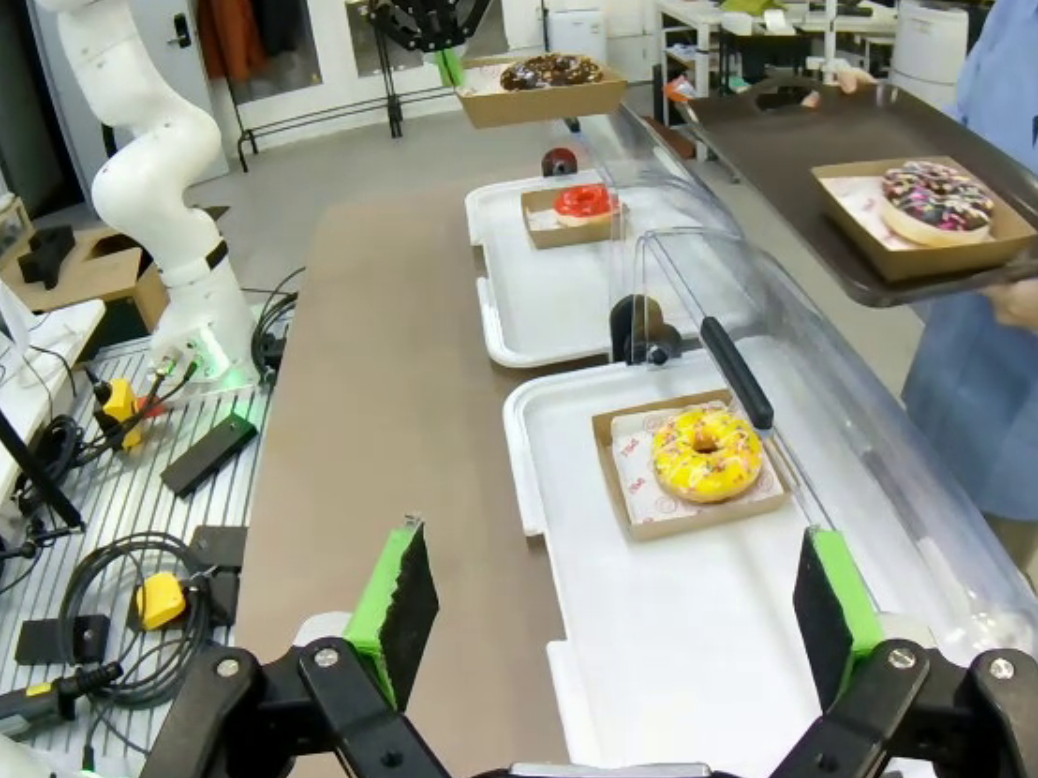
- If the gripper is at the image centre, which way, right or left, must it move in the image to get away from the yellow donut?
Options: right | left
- left
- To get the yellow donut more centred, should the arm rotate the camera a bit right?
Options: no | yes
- yes
